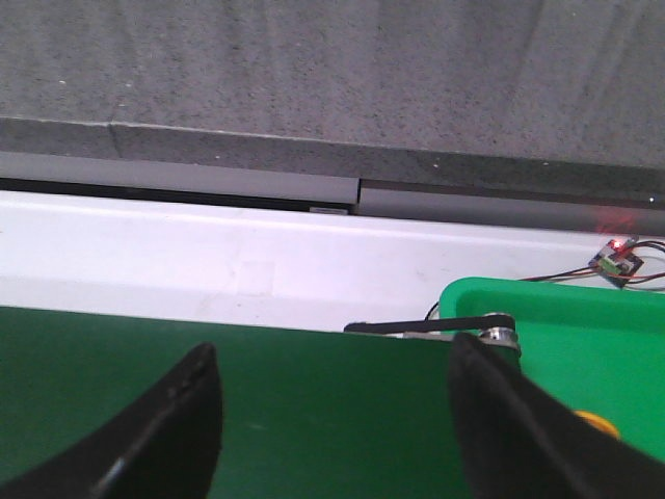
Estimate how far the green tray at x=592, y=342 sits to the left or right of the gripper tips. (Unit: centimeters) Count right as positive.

21.7

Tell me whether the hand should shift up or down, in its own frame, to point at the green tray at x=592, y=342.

down

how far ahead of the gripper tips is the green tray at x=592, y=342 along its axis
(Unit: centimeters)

28.0

